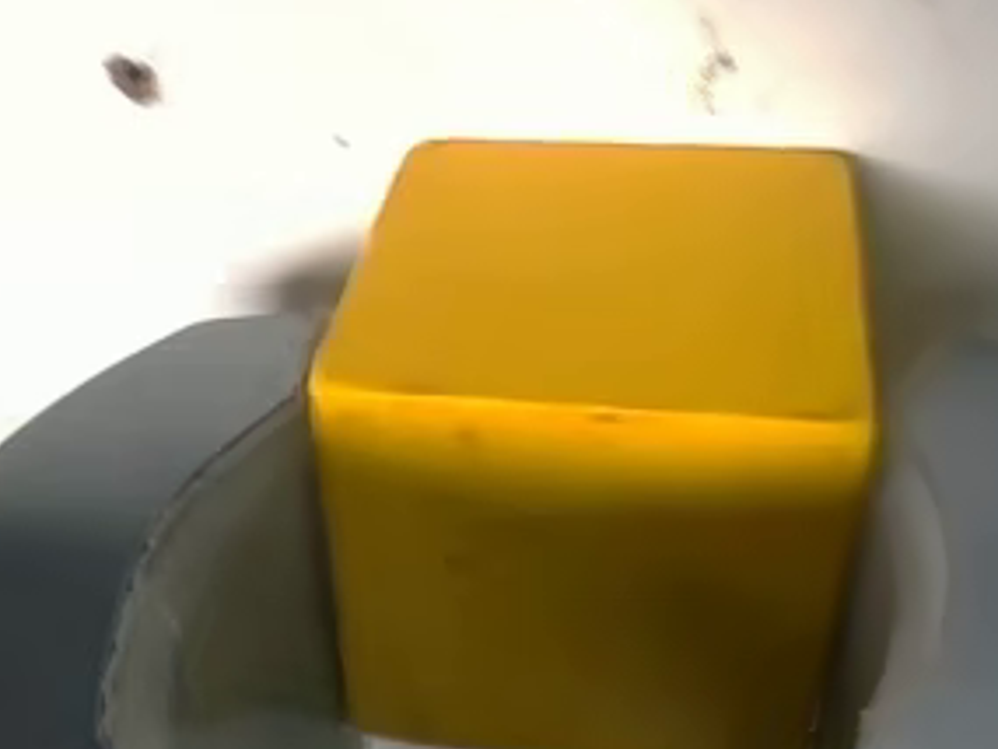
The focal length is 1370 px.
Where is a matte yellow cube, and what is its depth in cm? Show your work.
Location: (590, 390)
Edges: (318, 454), (871, 468)
Size in pixels = sqrt((871 - 318)^2 + (468 - 454)^2) = 553 px
Real size: about 3.9 cm
Depth = focal length * real size / size in pixels = 1370 * 3.9 / 553 = 9.7 cm
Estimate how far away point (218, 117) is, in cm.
13.5
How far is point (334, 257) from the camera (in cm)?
14.2
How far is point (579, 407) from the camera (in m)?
0.096
